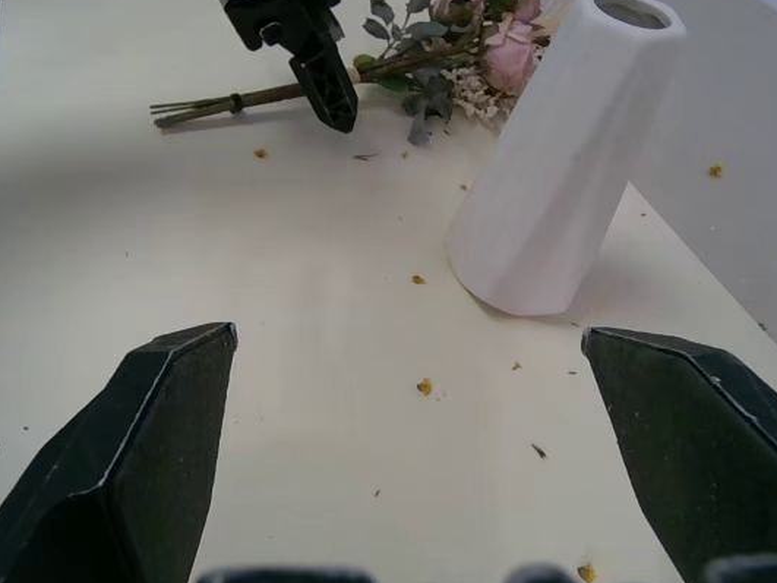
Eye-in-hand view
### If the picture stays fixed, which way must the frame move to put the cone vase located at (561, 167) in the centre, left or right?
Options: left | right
right

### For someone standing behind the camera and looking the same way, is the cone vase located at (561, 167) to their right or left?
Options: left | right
right

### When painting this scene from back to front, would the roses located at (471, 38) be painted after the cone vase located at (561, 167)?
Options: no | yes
no

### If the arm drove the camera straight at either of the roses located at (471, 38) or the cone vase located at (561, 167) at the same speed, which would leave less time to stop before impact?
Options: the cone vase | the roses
the cone vase

